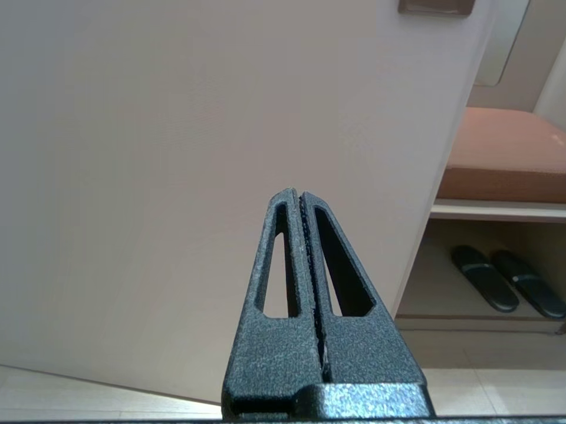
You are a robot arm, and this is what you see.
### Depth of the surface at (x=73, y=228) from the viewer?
23.9 in

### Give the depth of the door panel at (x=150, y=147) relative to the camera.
20.5 in

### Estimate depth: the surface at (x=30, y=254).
25.4 in

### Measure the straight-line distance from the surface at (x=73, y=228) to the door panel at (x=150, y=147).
8.6 in

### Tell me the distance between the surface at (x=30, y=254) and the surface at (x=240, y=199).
15.9 in

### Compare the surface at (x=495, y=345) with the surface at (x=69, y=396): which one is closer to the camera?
The surface at (x=69, y=396)

